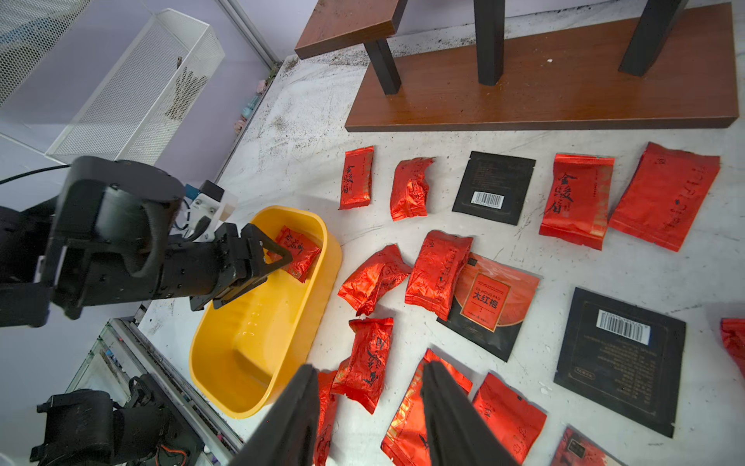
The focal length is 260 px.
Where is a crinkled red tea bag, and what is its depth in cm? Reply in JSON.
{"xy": [384, 270], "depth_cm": 32.1}
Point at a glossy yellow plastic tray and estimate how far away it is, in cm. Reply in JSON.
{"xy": [254, 337], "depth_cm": 40.5}
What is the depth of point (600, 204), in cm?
26.6
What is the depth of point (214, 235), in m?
0.31
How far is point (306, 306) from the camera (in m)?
0.31
